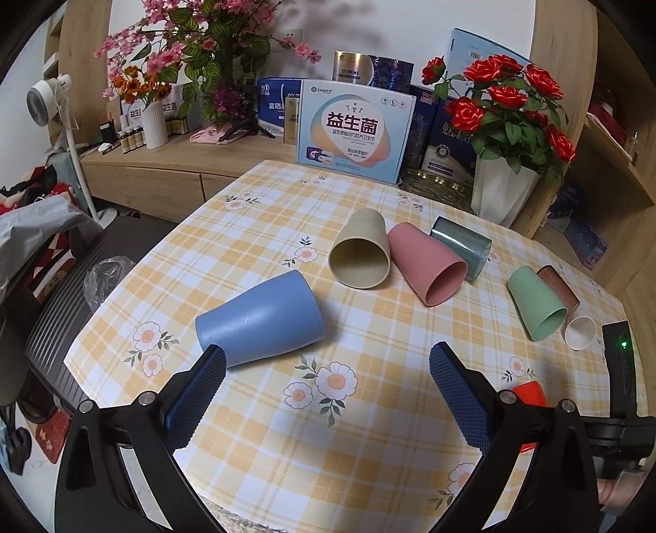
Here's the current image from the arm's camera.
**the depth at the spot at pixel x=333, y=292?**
31 centimeters

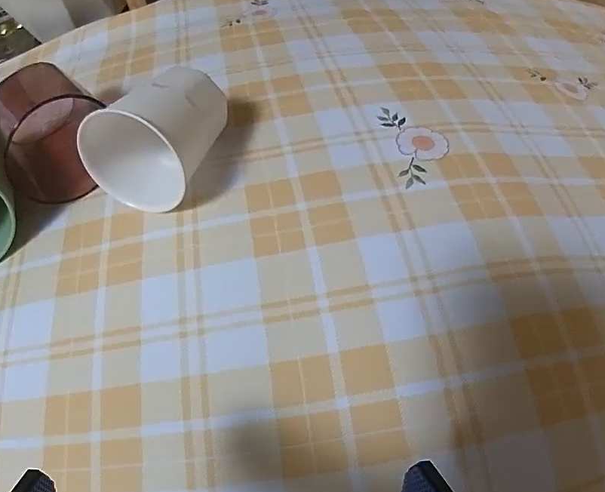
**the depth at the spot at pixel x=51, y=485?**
9 centimeters

